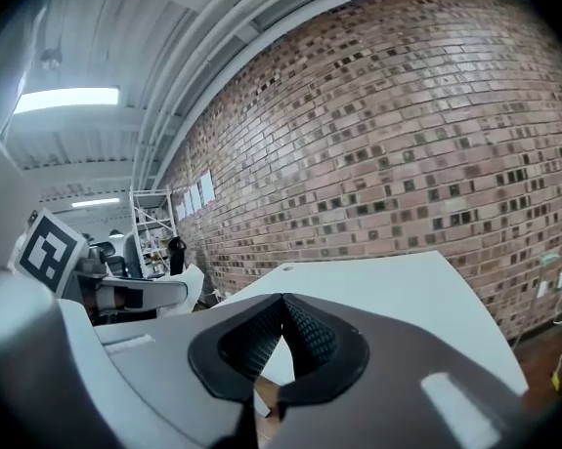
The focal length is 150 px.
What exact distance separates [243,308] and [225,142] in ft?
4.402

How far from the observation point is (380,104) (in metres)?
0.472

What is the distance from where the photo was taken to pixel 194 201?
5.210 feet

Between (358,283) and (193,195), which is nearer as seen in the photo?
(358,283)

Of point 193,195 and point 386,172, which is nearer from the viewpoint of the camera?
point 386,172

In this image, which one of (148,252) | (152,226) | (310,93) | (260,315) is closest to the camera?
(260,315)

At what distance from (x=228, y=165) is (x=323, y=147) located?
30.93 inches

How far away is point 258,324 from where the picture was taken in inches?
3.06

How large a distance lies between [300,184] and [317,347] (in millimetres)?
770

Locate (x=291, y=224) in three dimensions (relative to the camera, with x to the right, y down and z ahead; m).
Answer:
(0.062, 0.003, 0.850)

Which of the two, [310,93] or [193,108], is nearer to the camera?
[310,93]

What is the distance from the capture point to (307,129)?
0.698m

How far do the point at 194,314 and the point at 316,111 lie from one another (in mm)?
900

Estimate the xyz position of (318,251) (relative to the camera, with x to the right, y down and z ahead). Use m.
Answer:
(0.200, 0.146, 0.775)

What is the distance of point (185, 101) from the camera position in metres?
1.358

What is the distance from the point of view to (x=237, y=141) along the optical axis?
1.022m

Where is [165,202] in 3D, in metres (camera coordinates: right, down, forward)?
(-2.259, -0.423, 2.444)

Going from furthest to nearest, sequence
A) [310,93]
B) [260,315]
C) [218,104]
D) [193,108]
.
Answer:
[193,108] → [218,104] → [310,93] → [260,315]

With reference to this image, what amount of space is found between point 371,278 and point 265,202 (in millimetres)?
725

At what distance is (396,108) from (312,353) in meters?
0.841

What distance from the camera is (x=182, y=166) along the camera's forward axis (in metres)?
1.737

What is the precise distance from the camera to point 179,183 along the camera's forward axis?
185.4cm

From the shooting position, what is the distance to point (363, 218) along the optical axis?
619 mm
